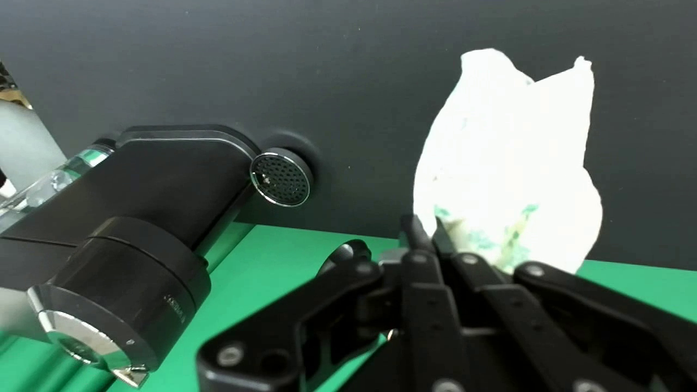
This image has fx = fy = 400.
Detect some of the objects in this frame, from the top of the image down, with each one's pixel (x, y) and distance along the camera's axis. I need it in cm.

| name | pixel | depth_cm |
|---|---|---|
| round black metal strainer | [280, 175] | 55.1 |
| clear plastic bottle | [25, 201] | 61.3 |
| black coffee machine | [107, 270] | 37.2 |

